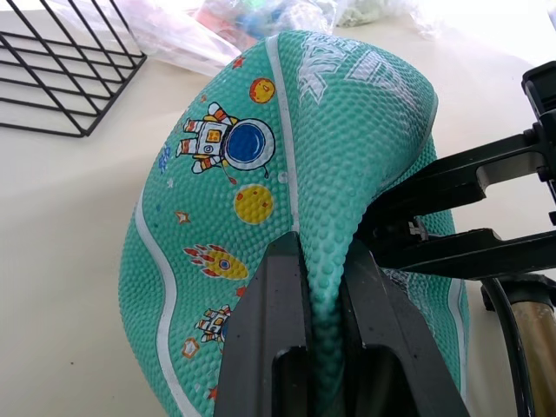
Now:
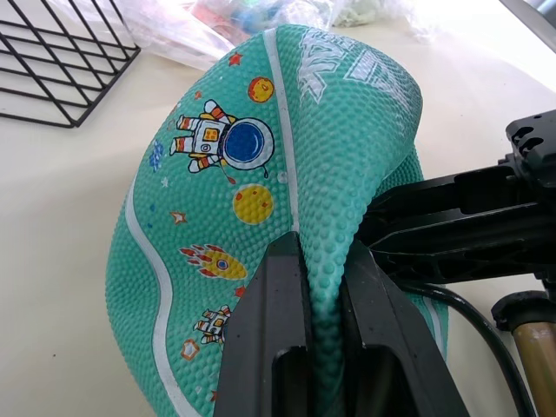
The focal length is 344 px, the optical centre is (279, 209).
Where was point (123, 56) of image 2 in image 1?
[130, 64]
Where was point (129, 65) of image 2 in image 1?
[136, 73]
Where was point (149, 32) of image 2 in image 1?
[155, 40]
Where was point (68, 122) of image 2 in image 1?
[78, 132]
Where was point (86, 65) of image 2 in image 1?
[94, 74]
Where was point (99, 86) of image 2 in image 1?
[107, 95]
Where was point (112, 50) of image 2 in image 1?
[119, 59]
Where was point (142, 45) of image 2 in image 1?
[148, 52]
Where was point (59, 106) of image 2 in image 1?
[69, 116]
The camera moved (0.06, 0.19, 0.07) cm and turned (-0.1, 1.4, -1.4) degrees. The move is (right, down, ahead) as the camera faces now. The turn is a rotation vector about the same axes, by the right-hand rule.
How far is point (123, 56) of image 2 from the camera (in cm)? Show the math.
Match in image 1: (130, 64)
Lens distortion: small
Without the rotation = (130, 64) rotated by (0.1, -1.4, 1.4) degrees = (123, 58)
Parallax in y = 58 - 56 = 2 px, too small to triangulate
Depth: about 34.5 cm
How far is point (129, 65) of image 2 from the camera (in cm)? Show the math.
Match in image 1: (136, 73)
Lens distortion: small
Without the rotation = (136, 73) rotated by (0.1, -1.4, 1.4) degrees = (129, 67)
Parallax in y = 67 - 65 = 2 px, too small to triangulate
Depth: about 33.9 cm
